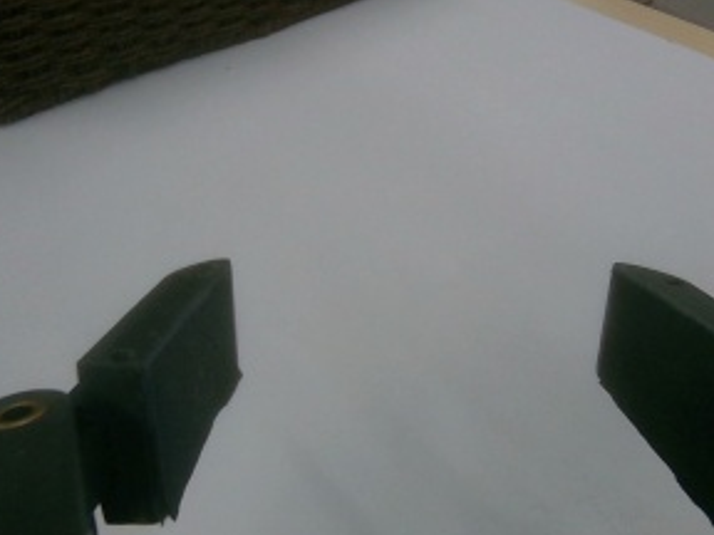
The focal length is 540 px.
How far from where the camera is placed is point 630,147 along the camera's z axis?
0.310 metres

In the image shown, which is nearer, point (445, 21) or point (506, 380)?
point (506, 380)

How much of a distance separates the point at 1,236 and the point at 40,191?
1.30 inches

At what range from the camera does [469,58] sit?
37.6 centimetres

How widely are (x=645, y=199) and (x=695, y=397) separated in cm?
23.2

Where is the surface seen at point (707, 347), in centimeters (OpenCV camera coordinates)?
(5.1, 1.2, 7.7)

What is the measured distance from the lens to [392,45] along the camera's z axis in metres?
0.388

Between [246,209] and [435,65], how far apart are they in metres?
0.182

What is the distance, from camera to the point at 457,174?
0.293 meters

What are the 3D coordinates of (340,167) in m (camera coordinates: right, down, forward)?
(-0.009, -0.055, 0.297)

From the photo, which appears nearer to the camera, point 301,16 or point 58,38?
point 58,38

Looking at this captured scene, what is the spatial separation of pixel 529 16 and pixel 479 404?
1.136 ft

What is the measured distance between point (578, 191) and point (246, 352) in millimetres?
191

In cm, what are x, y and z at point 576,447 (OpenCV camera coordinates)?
(7.9, 6.5, 19.4)

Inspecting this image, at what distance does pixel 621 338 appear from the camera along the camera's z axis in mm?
99

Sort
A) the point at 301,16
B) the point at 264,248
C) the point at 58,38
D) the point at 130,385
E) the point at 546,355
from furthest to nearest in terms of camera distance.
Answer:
the point at 301,16 → the point at 58,38 → the point at 264,248 → the point at 546,355 → the point at 130,385

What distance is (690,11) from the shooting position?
185.7 centimetres

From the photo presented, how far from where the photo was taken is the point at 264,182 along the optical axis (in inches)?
11.36

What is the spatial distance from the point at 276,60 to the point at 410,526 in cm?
30.9

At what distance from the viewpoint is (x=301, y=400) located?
0.679 ft

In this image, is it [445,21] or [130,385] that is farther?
[445,21]

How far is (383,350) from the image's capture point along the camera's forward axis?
221mm

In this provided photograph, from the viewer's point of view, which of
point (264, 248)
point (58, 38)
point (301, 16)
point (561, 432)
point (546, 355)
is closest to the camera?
point (561, 432)
